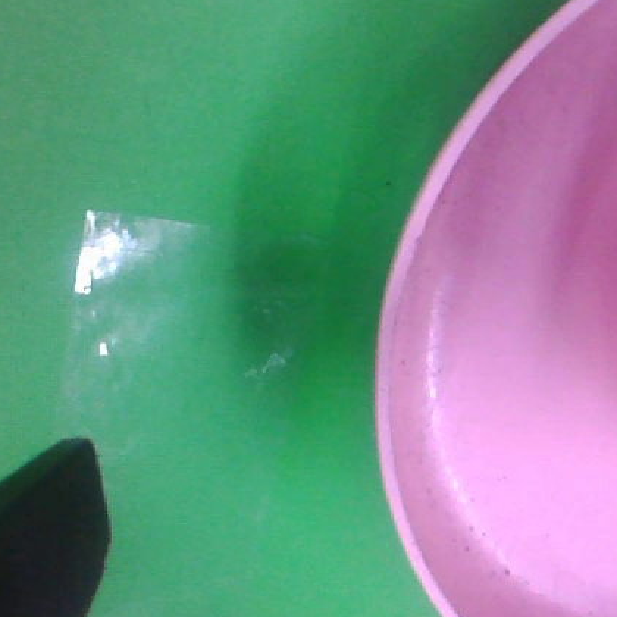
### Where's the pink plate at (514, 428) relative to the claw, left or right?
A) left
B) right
B

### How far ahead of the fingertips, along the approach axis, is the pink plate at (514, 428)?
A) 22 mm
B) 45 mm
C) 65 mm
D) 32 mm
C

